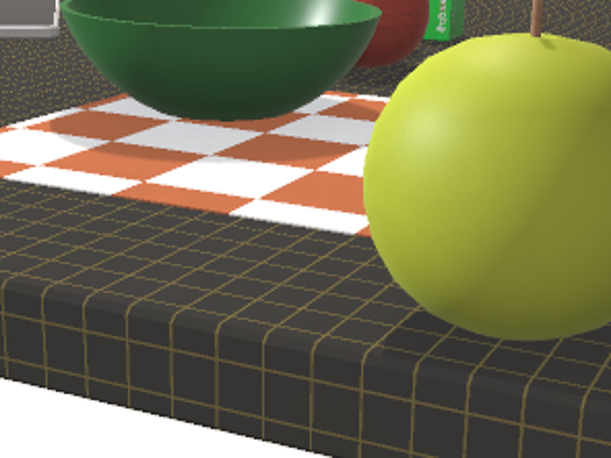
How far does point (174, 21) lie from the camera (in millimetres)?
578

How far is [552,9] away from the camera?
0.95 metres

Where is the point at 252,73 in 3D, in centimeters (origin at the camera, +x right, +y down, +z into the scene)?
(-2.1, -6.3, 47.1)

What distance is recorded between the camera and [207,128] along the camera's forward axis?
0.49 meters

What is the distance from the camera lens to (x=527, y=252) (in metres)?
0.24

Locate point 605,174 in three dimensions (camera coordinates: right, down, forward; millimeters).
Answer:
(63, -12, 241)

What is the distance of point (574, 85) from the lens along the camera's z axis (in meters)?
0.25

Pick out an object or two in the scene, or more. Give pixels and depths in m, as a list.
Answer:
- bowl [221, 56]: 0.463 m
- phone [11, 17]: 0.746 m

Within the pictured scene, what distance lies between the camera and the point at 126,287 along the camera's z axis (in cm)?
31.1

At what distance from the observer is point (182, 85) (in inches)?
18.77

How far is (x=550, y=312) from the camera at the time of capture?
0.828ft
